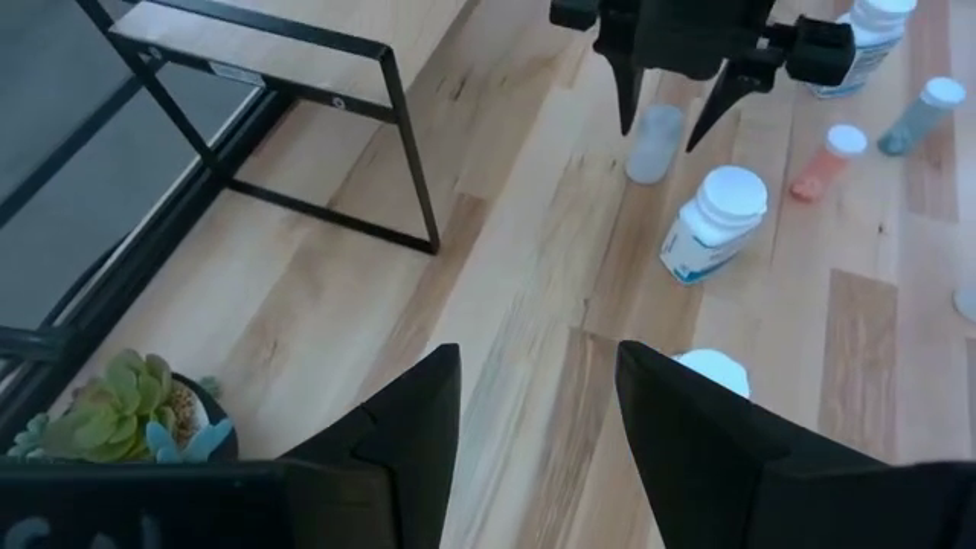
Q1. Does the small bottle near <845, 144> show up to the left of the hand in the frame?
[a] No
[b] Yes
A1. a

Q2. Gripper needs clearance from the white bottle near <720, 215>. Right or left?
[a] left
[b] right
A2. a

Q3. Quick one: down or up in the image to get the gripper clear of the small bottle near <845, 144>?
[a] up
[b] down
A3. b

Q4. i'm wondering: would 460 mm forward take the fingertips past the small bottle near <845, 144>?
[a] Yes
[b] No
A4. a

